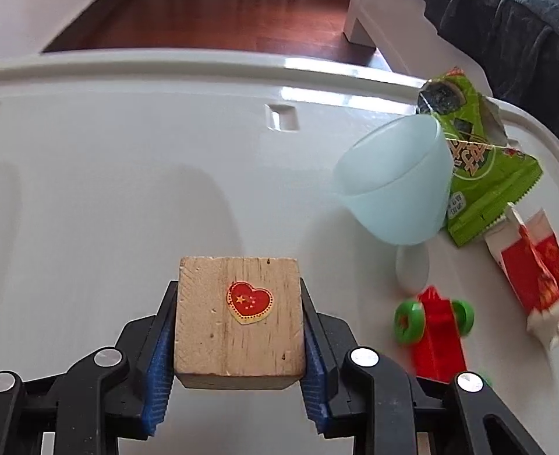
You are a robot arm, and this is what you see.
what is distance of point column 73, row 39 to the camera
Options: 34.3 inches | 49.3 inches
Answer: 34.3 inches
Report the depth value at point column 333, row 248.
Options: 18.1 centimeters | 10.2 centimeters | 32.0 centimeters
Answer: 18.1 centimeters
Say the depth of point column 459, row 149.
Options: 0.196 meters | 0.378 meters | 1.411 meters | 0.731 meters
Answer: 0.196 meters
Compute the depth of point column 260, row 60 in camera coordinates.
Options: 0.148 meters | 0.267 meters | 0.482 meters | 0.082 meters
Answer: 0.267 meters
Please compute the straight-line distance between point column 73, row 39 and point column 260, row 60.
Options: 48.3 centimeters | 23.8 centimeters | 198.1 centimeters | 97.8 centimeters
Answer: 97.8 centimeters
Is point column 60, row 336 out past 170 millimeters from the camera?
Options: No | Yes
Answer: No
